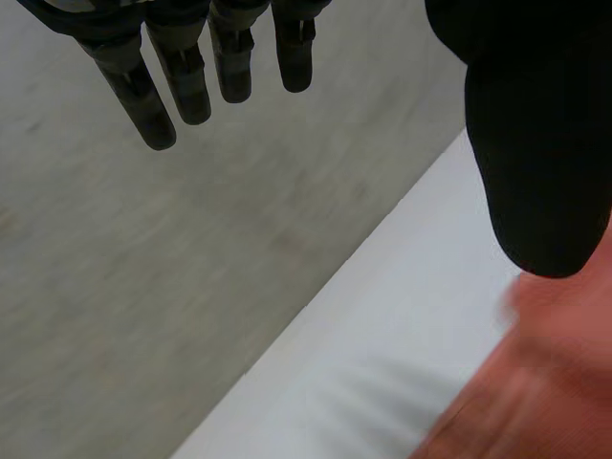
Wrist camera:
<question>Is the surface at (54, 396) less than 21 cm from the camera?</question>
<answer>no</answer>
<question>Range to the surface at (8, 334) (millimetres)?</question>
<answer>about 505 mm</answer>
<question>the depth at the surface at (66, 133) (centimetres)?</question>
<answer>about 55.9 cm</answer>
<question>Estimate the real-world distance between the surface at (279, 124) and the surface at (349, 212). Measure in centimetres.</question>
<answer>about 20.6 cm</answer>
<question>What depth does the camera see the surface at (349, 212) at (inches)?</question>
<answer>about 27.8 in</answer>
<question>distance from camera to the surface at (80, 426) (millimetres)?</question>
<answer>about 521 mm</answer>
